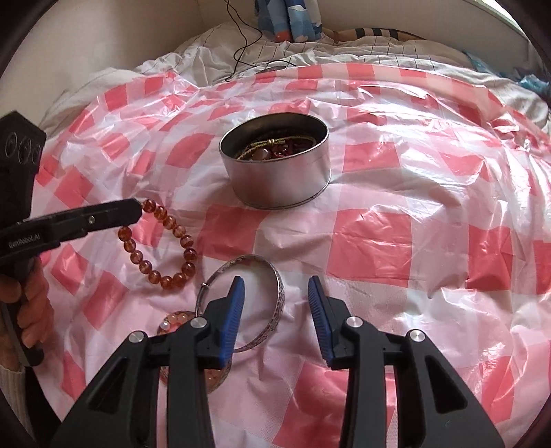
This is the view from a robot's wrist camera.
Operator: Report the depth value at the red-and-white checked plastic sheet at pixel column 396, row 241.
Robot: 12.9 cm
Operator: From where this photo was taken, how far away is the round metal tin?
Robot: 16.2 cm
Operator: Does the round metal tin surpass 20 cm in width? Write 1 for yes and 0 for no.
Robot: 0
